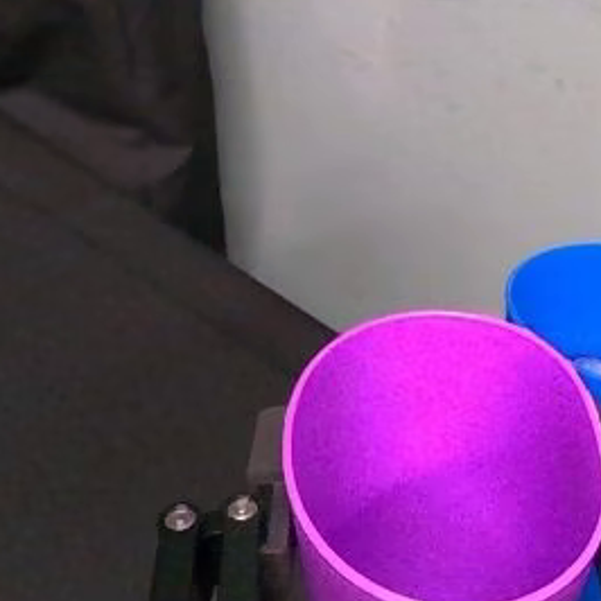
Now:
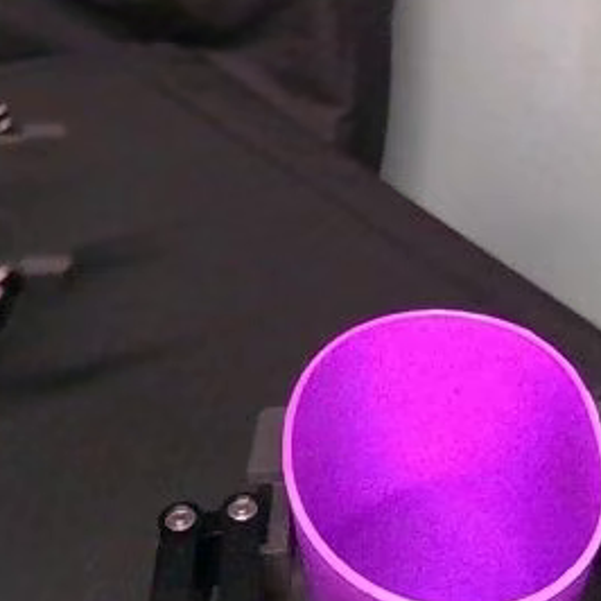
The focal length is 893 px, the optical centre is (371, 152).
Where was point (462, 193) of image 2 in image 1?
[293, 203]
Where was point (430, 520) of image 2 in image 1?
moved
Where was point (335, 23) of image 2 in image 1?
[117, 41]
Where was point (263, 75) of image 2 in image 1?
[45, 105]
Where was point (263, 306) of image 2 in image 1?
[1, 398]
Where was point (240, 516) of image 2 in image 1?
on the gripper
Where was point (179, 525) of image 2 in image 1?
on the gripper
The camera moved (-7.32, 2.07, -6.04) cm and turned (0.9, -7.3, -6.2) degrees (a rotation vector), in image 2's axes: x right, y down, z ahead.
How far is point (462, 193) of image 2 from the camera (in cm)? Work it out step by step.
Match in image 1: (293, 203)
Lens distortion: small
Without the rotation = (293, 203) rotated by (-0.9, 7.3, 6.2) degrees = (401, 214)
Parallax in x = 401 - 462 = -61 px
Pixels from centre = 401 - 371 = 30 px
Depth = (focal length × move right - pixels from centre × move ahead) / parallax = (893 × (-7.32) - 30 × (-6.04)) / (-61) = (-6536.76 - (-181.2)) / (-61) = -6355.56 / (-61) = 104.2 cm
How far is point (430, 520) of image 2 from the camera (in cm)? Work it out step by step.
Match in image 1: it moved, so can't triangulate
Estimated depth ≈ 17.6 cm
